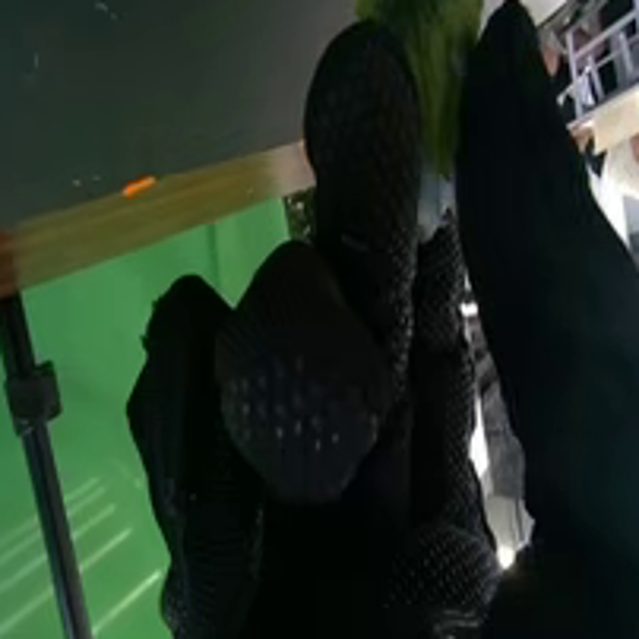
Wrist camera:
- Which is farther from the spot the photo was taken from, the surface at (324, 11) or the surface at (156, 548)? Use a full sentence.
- Between the surface at (156, 548) and the surface at (324, 11), the one that lies farther from the camera is the surface at (156, 548).
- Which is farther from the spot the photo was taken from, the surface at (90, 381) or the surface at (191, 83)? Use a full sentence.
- Between the surface at (191, 83) and the surface at (90, 381), the one that lies farther from the camera is the surface at (90, 381).
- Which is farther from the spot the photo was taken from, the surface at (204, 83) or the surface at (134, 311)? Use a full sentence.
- Between the surface at (134, 311) and the surface at (204, 83), the one that lies farther from the camera is the surface at (134, 311).
